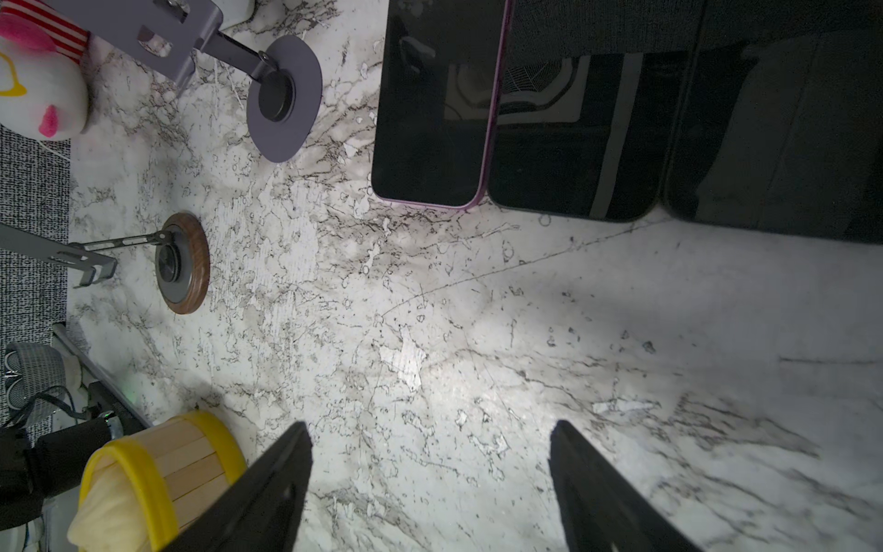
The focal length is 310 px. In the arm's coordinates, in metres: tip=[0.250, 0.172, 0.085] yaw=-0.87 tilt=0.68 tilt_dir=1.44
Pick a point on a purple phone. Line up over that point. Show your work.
Purple phone: at (446, 37)
Going straight down, the gripper lands at: (494, 370)
Error right in the picture ~ -0.020 m
Error up in the picture ~ 0.161 m
Picture right, in the arm's axes = (cos(yaw), sin(yaw)) = (cos(-0.87), sin(-0.87)) = (0.645, -0.764)
Picture up, in the arm's axes = (-sin(yaw), cos(yaw)) = (0.764, 0.645)
Move = error right * picture right + error up * picture up = -0.020 * (0.645, -0.764) + 0.161 * (0.764, 0.645) = (0.110, 0.119) m
Target = tip + move = (0.250, 0.172) + (0.110, 0.119) = (0.360, 0.291) m
Length of the move = sqrt(0.110**2 + 0.119**2) = 0.162 m
Lined up to begin with (within 0.02 m)? 0.162 >= 0.02, so no
